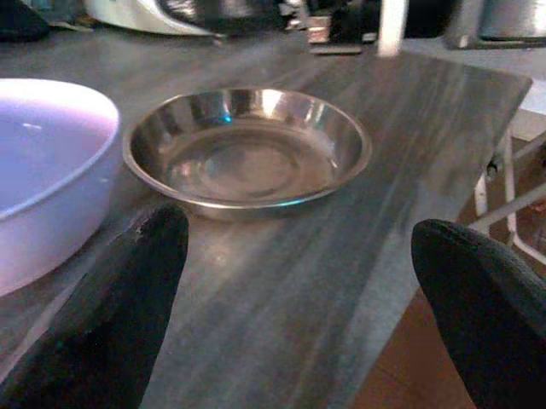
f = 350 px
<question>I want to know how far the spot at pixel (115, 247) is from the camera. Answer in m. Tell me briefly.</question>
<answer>The depth is 0.07 m.</answer>
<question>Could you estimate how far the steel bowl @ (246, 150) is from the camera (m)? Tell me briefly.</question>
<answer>0.26 m or so.</answer>
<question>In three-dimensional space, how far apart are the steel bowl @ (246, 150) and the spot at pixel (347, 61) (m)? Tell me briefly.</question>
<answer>~0.26 m</answer>
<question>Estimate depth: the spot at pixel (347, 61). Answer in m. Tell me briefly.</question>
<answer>0.44 m from the camera.</answer>
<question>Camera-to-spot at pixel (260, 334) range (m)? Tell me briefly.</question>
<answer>Depth: 0.15 m.</answer>
